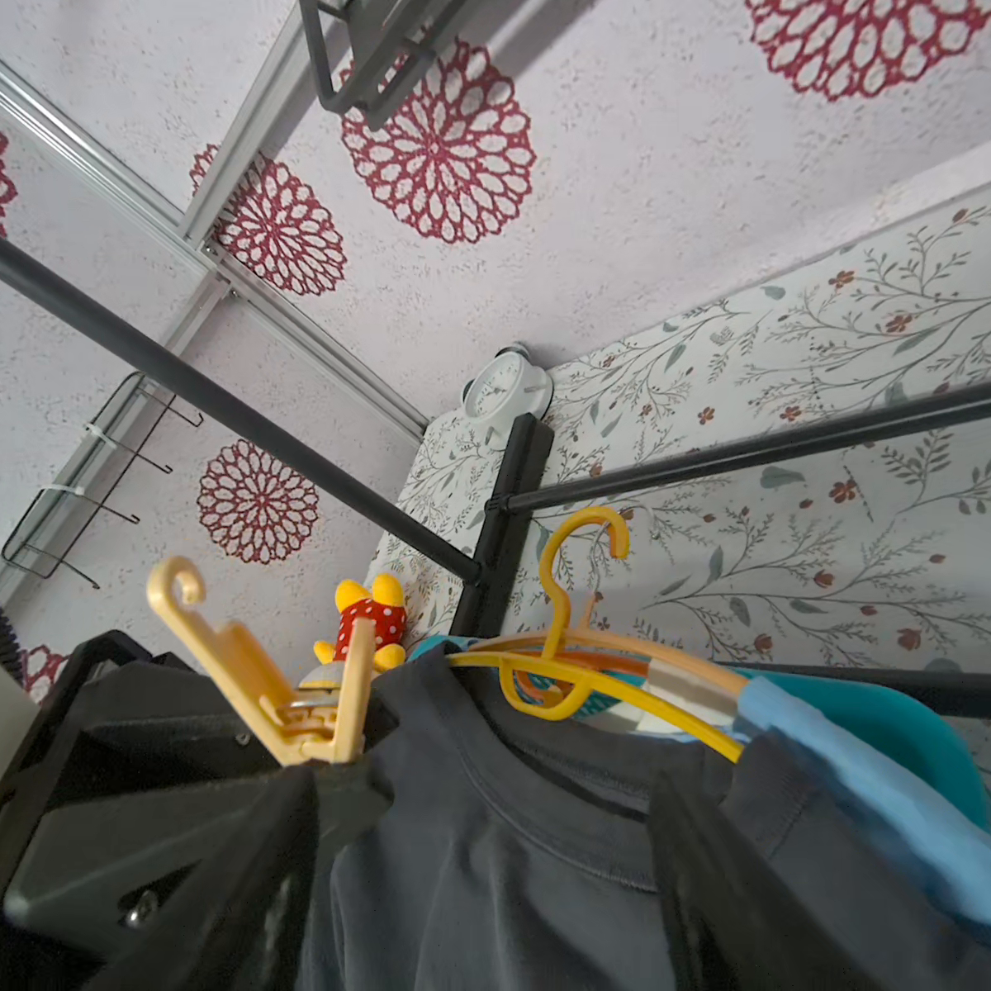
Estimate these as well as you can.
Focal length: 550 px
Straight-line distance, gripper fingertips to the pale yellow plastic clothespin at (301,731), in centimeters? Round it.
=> 6
